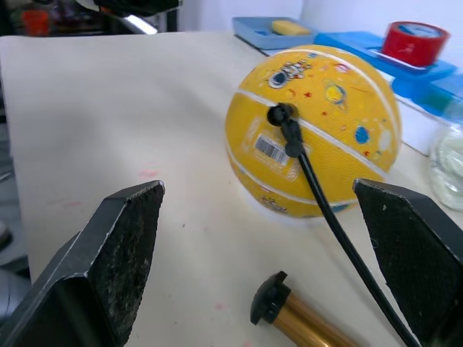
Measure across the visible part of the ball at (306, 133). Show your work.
Real size ≈ 15.7 cm
Edges: (244, 185), (379, 74)
Size in the image = √((379 − 244)² + (185 − 74)²) = 175 px
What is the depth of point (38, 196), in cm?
29.9
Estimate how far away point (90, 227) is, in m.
0.065
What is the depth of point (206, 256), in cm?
27.0
